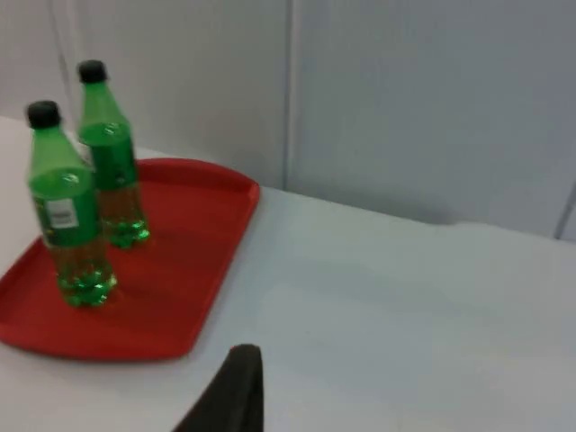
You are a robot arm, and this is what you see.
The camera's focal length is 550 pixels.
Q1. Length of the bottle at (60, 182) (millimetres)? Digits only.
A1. 235

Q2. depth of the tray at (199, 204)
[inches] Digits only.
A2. 31.7

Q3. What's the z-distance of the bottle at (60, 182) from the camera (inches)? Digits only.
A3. 21.4

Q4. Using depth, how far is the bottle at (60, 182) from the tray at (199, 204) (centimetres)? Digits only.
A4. 27.7

